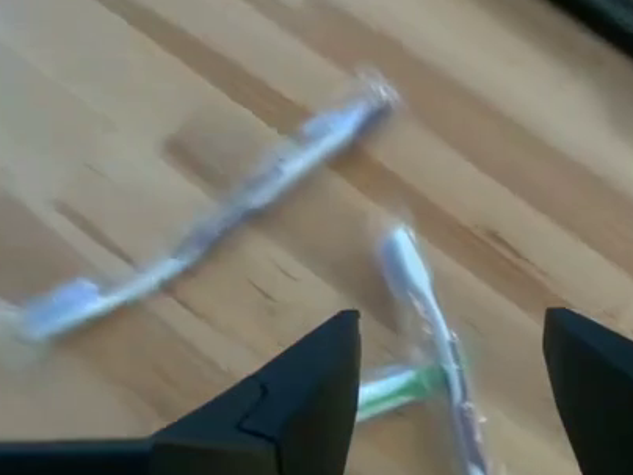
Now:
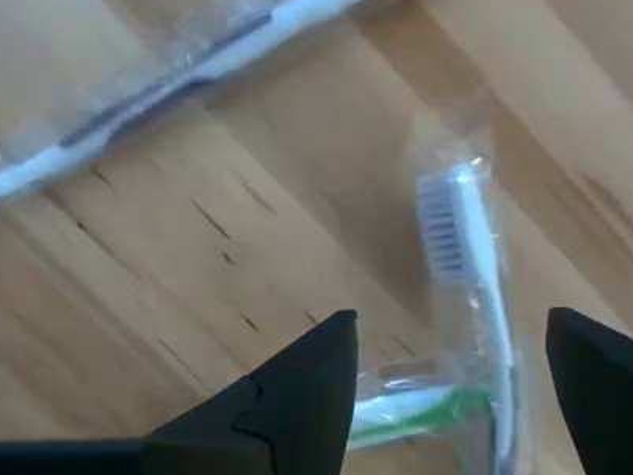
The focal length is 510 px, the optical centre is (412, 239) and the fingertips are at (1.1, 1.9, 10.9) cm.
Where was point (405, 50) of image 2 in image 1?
[358, 176]
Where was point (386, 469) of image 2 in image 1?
[387, 432]
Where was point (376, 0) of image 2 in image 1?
[339, 152]
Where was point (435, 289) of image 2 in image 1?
[398, 308]
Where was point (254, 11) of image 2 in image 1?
[272, 169]
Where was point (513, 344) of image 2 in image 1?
[449, 329]
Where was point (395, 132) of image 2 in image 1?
[358, 220]
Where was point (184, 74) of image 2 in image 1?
[237, 208]
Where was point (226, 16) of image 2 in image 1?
[256, 174]
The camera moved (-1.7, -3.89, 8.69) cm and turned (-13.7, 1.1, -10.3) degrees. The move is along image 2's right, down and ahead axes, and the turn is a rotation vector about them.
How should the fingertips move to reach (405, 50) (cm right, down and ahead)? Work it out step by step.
In image 1: (358, 176)
Lens distortion: small
Corrected for the turn = (358, 176) rotated by (13.7, -1.1, 10.3) degrees = (369, 36)
Parallax in x = 369 − 405 = -36 px
Pixels from centre = 369 − 412 = -43 px
Depth = (focal length × move right − pixels from centre × move ahead) ÷ parallax = (510 × (-1.7) − (-43) × 8.69) ÷ (-36) = (-867 − (-373.67)) ÷ (-36) = -493.33 ÷ (-36) = 13.7 cm
Right of the camera = (x − centre x) × depth ÷ focal length = (405 − 412) × 13.7 ÷ 510 = -0.2 cm
Down from the camera = (y − centre y) × depth ÷ focal length = (50 − 239) × 13.7 ÷ 510 = -5.1 cm
Offset = (right, down, depth) − fingertips = (-0.2, -5.1, 13.7) − (1.1, 1.9, 10.9) = (-1.3, -7.0, 2.8) cm
Would closing now pinch that exact spot? no
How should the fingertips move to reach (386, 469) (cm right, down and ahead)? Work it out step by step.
In image 1: (387, 432)
Lens distortion: small
Corrected for the turn = (387, 432) rotated by (13.7, -1.1, 10.3) degrees = (357, 295)
Parallax in y = 295 − 469 = -174 px
Pixels from centre = 295 − 239 = 56 px
Depth = (focal length × move down − pixels from centre × move ahead) ÷ parallax = (510 × (-3.89) − 56 × 8.69) ÷ (-174) = (-1983.9 − 486.64) ÷ (-174) = -2470.54 ÷ (-174) = 14.2 cm
Right of the camera = (x − centre x) × depth ÷ focal length = (386 − 412) × 14.2 ÷ 510 = -0.7 cm
Down from the camera = (y − centre y) × depth ÷ focal length = (469 − 239) × 14.2 ÷ 510 = 6.4 cm
Offset = (right, down, depth) − fingertips = (-0.7, 6.4, 14.2) − (1.1, 1.9, 10.9) = (-1.8, 4.5, 3.3) cm
Would closing now pinch that exact spot? no
